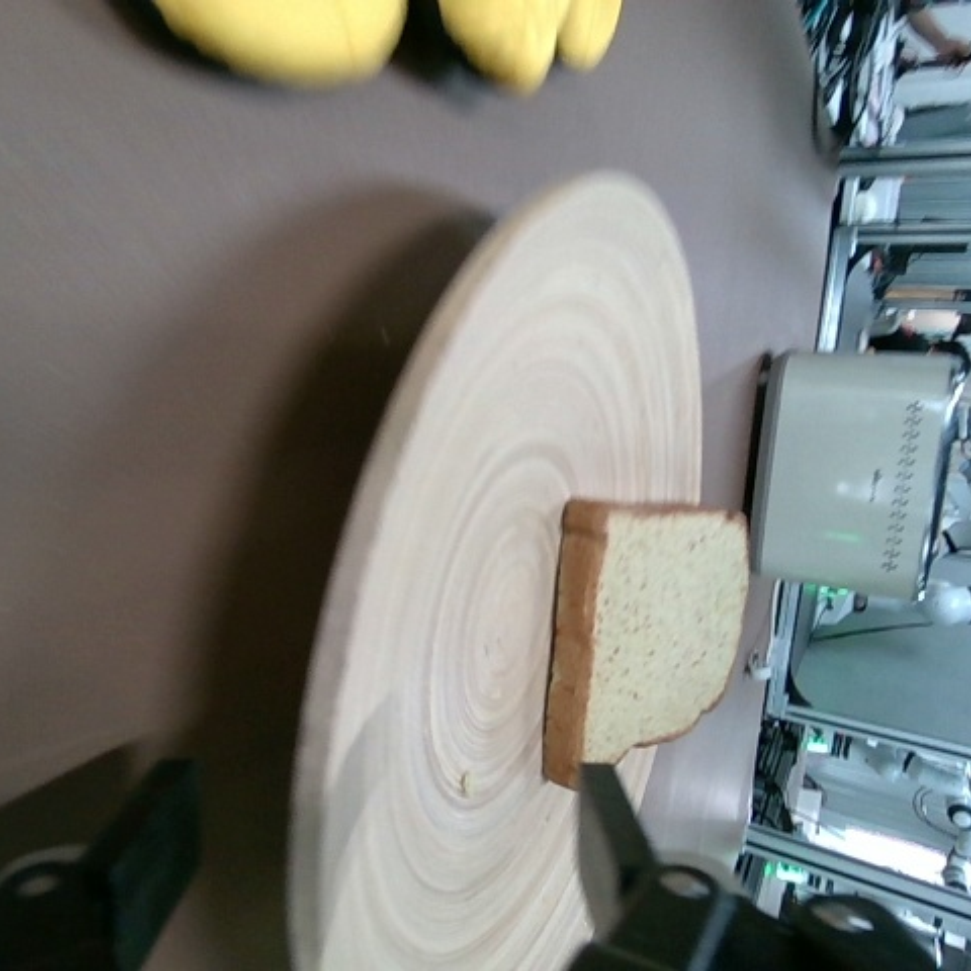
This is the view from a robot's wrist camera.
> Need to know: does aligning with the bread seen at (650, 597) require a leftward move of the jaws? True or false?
False
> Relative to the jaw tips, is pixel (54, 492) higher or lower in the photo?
Pixel (54, 492) is higher in the photo.
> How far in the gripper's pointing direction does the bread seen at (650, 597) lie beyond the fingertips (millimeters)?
About 168 mm along the axis.
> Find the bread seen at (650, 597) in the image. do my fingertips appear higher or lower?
The fingertips are lower in the image.
